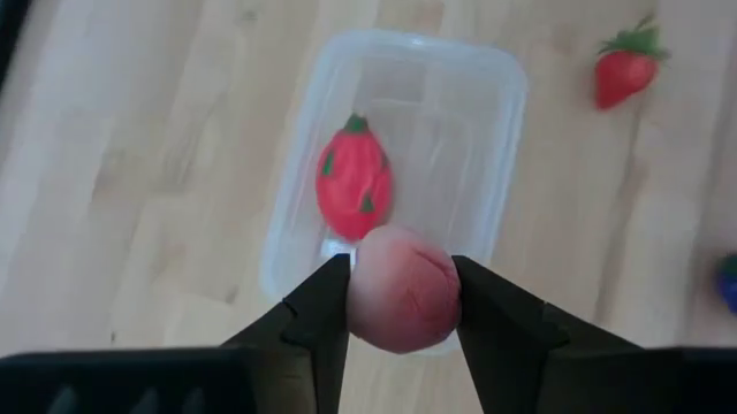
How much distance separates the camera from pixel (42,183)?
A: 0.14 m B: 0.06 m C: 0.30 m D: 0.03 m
C: 0.30 m
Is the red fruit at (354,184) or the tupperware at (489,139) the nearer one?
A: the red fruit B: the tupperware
A: the red fruit
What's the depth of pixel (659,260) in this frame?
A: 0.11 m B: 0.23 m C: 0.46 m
B: 0.23 m
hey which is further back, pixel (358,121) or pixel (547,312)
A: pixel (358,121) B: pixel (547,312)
A: pixel (358,121)
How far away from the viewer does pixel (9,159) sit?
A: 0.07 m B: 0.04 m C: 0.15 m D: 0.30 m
D: 0.30 m
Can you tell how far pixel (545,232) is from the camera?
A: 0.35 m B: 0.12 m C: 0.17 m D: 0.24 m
D: 0.24 m
